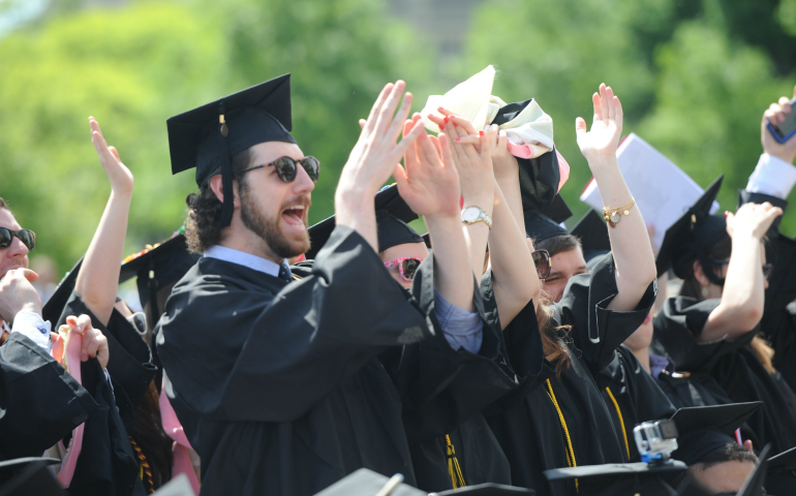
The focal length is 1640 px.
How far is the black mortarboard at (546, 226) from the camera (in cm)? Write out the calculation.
Opposite edges: (526, 233), (568, 233)
True span ~ 20.4 cm
Span in the image = 568 - 526 = 42 px
Depth = focal length * true span / span in the image = 1640 * 20.4 / 42 = 796.6 cm
